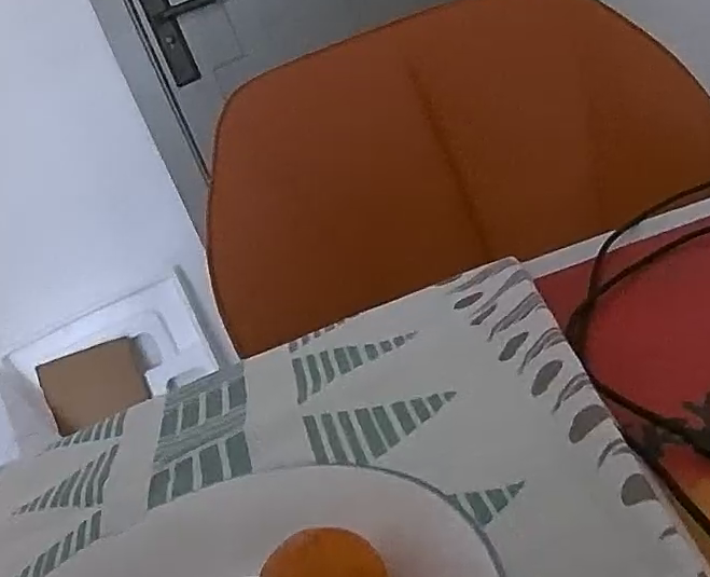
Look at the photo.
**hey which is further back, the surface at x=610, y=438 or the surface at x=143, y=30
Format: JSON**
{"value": "surface at x=143, y=30"}

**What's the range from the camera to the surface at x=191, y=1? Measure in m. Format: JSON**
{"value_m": 1.54}

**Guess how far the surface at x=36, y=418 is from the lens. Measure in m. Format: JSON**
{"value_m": 1.65}

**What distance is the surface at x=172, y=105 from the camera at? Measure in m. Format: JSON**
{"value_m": 1.60}

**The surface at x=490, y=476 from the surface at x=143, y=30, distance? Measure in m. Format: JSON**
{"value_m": 1.47}

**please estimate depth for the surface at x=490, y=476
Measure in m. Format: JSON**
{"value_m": 0.29}

